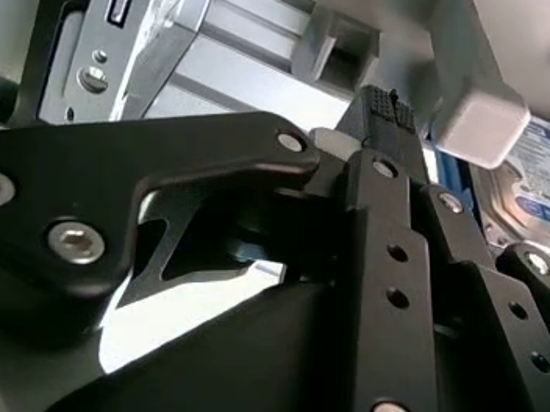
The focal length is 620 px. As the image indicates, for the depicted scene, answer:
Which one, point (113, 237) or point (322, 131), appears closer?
point (113, 237)

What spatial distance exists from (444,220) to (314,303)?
0.136ft

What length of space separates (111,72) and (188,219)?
0.113 m

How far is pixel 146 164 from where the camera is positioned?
0.092 meters

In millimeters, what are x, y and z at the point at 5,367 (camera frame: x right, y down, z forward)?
(-29, 18, 72)

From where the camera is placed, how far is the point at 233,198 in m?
0.110

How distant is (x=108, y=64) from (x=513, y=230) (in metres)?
0.171

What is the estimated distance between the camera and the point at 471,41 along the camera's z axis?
26.4cm

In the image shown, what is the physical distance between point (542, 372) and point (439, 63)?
0.742 ft

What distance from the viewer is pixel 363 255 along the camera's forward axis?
0.090 metres

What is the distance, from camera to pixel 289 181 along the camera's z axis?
0.364ft

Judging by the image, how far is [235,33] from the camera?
0.369m

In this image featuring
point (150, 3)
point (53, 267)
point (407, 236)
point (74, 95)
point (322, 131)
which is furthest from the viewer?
point (74, 95)

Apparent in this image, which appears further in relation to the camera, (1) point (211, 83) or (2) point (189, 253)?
(1) point (211, 83)

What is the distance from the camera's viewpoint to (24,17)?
20.8 centimetres

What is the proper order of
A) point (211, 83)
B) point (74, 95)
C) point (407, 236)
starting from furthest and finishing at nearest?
point (211, 83) > point (74, 95) > point (407, 236)

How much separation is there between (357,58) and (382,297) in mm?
276

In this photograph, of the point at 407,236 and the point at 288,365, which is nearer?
the point at 288,365

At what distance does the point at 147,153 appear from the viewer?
0.094 metres

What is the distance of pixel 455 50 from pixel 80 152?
0.727 feet

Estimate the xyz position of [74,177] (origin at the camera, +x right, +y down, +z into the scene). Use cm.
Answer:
(-2.6, -0.4, 8.4)

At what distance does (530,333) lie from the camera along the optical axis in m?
0.089

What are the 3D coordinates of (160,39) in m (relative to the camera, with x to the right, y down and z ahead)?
(-0.060, -0.088, 0.330)
